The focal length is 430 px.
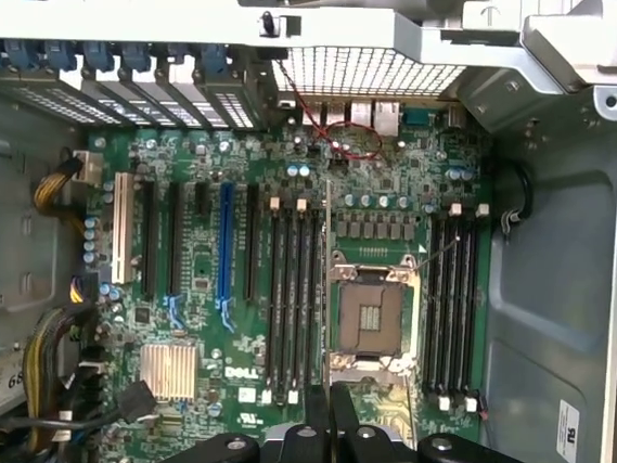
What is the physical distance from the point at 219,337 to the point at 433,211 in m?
0.196

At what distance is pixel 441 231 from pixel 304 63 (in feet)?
0.570

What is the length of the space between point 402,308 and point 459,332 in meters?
0.048

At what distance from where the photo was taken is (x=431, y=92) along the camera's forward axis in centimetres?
29.2

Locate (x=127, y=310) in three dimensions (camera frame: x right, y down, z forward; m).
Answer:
(-0.147, 0.064, 0.339)

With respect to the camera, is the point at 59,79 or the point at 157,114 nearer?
the point at 59,79

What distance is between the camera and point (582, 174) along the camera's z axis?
22.8 centimetres

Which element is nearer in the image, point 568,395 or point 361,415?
point 568,395

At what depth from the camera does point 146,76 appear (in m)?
0.230

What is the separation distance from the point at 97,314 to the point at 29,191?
0.111 metres

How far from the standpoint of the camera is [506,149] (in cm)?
31.6

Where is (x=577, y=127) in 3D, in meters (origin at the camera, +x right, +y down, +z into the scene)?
(0.140, -0.054, 0.227)

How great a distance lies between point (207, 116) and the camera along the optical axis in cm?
30.3

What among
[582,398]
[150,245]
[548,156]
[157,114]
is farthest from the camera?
[150,245]

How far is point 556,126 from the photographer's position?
242mm

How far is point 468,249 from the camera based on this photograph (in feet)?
1.104

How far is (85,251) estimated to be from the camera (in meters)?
0.344

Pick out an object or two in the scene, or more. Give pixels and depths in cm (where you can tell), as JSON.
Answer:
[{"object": "ram", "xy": [329, 288]}, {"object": "CPU socket", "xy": [369, 316], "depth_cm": 33.8}, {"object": "slot banks", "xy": [292, 300], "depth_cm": 33.8}, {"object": "motherboard", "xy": [197, 256], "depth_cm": 33.9}]
